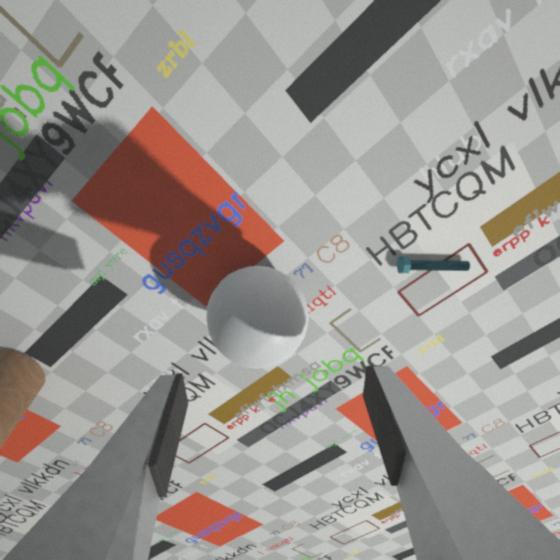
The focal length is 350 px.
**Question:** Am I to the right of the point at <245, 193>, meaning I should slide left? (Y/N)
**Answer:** Y

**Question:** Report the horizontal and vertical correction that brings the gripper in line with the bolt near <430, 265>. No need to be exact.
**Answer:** 0.07 metres right, then 0.02 metres up

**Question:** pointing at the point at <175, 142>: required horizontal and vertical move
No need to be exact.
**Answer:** 0.04 metres left, then 0.07 metres up

